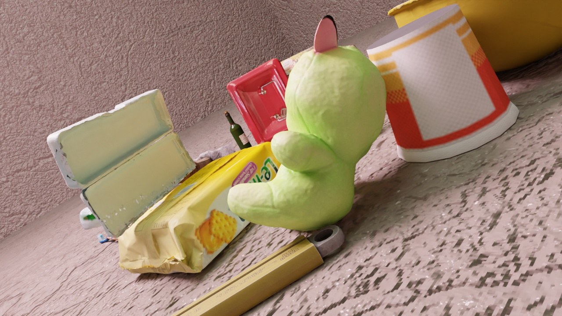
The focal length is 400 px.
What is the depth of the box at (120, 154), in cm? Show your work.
Endpoints: (68, 186), (178, 136)
Physical size ≈ 15.5 cm
Size in pixels = √((178 − 68)² + (186 − 136)²) = 121 px
Depth = focal length × physical size / size in pixels = 400 × 15.5 / 121 = 51.2 cm
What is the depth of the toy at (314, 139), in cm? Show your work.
Endpoints: (333, 18), (232, 213)
Physical size ≈ 20.5 cm
Size in pixels = √((333 − 232)² + (213 − 18)²) = 220 px
Depth = focal length × physical size / size in pixels = 400 × 20.5 / 220 = 37.3 cm
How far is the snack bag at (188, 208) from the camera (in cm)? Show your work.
Endpoints: (120, 266), (270, 142)
Physical size ≈ 25.9 cm
Size in pixels = √((270 − 120)² + (266 − 142)²) = 195 px
Depth = focal length × physical size / size in pixels = 400 × 25.9 / 195 = 53.1 cm
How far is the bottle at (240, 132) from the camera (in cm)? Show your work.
Endpoints: (225, 111), (246, 148)
Physical size ≈ 8.8 cm
Size in pixels = √((246 − 225)² + (148 − 111)²) = 43 px
Depth = focal length × physical size / size in pixels = 400 × 8.8 / 43 = 81.9 cm
